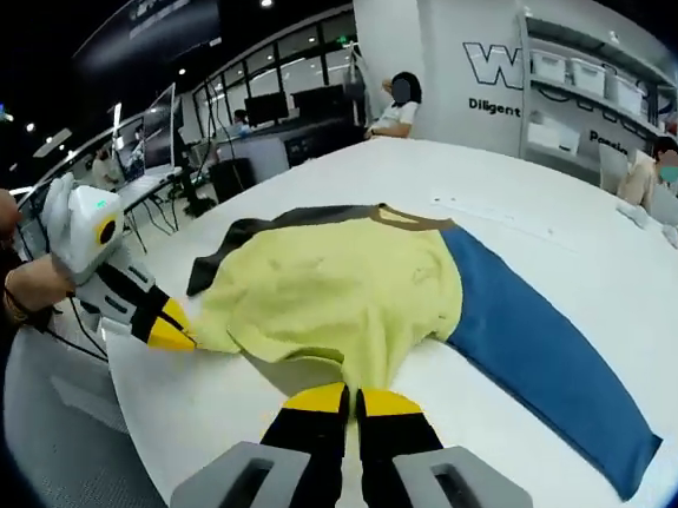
what is distance of the blue sleeve @ <535, 342> to the camera
Answer in a sentence.

Its depth is about 17.6 cm.

Would you say point <492, 338> lies more than 40 cm from where the camera is?

No.

Give the depth of point <443, 170> relative to the camera. Tell me briefly.

Approximately 59.4 cm.

Roughly how much farther back than point <524, 143> is point <238, 83>? Tell me briefly.

Around 264.4 cm, I think.

